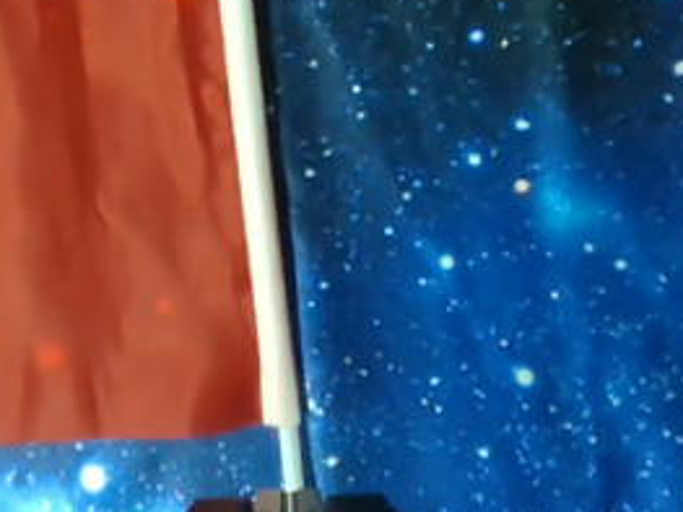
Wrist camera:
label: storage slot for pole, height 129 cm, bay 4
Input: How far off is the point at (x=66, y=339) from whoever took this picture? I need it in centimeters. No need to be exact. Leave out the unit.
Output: 35
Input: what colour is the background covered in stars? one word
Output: blue
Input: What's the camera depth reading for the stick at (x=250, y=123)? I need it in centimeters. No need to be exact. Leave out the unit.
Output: 33
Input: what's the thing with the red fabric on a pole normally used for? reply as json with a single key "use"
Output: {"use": "waving or displaying as a flag or signal"}
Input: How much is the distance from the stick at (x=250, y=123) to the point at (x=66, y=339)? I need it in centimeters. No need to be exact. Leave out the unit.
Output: 9
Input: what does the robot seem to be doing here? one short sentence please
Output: it seems to be picking up or moving a small flag by its pole.
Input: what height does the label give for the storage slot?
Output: 129 cm
